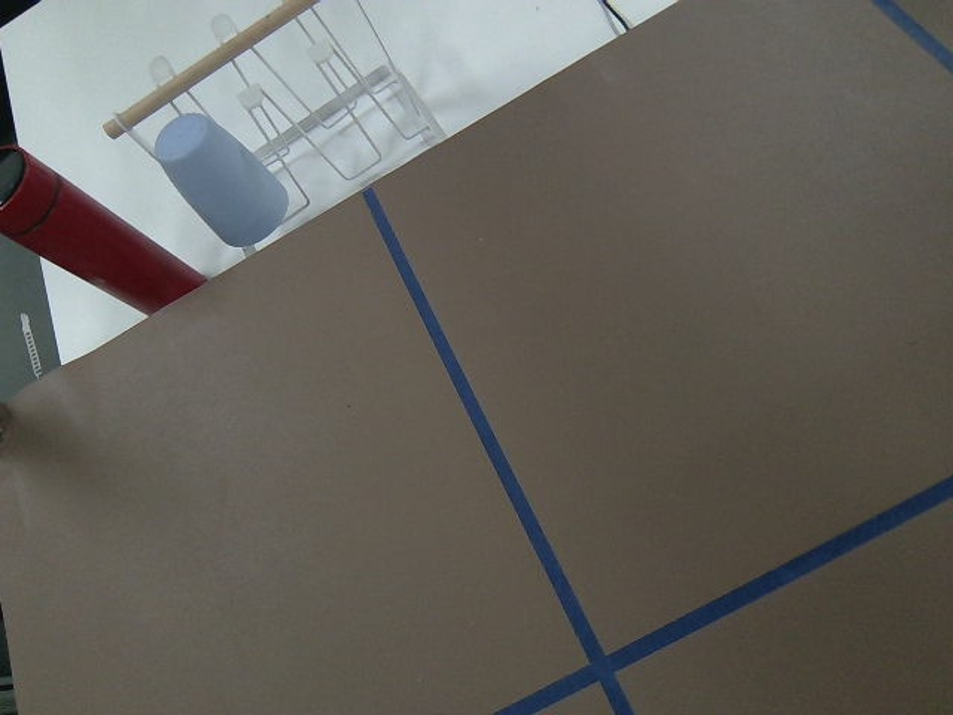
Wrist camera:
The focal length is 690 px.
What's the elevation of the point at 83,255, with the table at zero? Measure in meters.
About 0.045 metres.
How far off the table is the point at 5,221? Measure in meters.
About 0.109 metres.
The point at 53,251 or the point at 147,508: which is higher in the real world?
The point at 53,251.
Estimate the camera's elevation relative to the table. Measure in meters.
About 0.455 metres.
